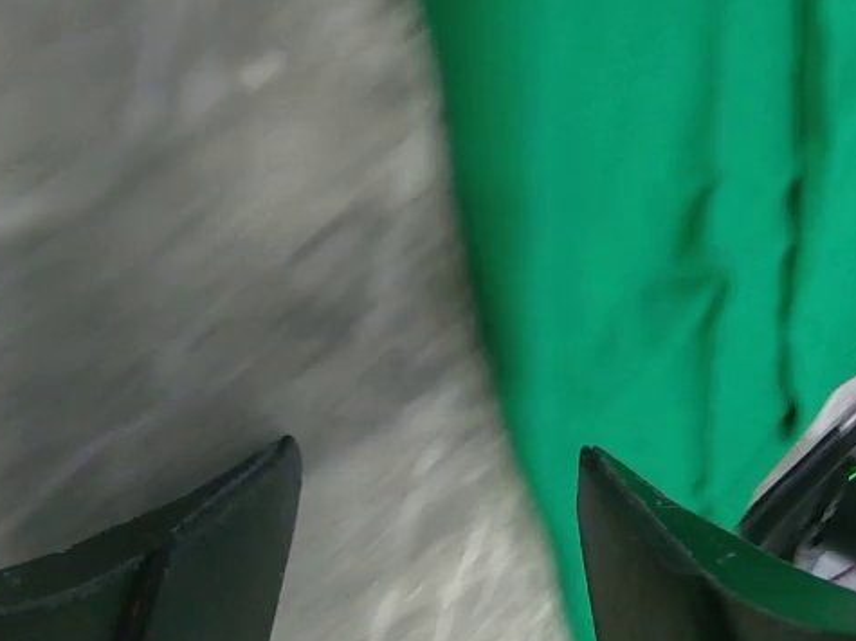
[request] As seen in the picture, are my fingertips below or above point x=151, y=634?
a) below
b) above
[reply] b) above
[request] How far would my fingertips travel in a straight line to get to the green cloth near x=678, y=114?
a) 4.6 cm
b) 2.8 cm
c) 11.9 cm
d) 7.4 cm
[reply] c) 11.9 cm
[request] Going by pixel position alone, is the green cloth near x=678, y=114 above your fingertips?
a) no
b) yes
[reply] b) yes
